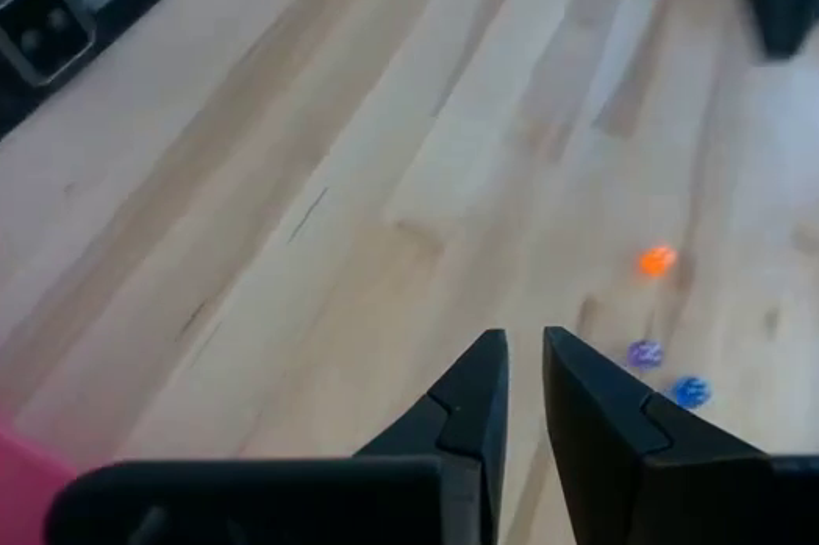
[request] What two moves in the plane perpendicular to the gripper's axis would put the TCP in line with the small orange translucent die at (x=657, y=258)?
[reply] It's 99 millimeters to the right and 52 millimeters down in the gripper's frame.
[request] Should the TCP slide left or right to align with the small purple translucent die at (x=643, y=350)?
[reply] Easy: right.
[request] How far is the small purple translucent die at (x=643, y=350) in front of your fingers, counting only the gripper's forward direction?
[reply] 167 millimeters along the approach axis.
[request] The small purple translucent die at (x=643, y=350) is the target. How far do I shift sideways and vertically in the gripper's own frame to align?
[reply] In the end effector's frame, pointing the fingers straight at the small purple translucent die at (x=643, y=350) calls for a shift of 81 millimeters to the right and 93 millimeters down.
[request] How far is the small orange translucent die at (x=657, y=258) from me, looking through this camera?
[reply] 328 millimeters, roughly.
